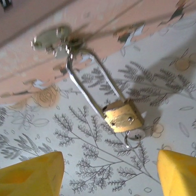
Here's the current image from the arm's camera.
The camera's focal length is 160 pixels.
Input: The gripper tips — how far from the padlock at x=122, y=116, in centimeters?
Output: 4.4 cm
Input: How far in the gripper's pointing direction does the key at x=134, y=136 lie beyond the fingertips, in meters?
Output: 0.050 m
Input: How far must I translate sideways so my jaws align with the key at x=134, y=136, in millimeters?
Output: right: 24 mm
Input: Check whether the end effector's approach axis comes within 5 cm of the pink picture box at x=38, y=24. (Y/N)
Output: N
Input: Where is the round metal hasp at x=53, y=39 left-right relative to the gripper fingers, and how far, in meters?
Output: left: 0.032 m
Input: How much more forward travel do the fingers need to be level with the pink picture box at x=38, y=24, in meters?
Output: 0.016 m
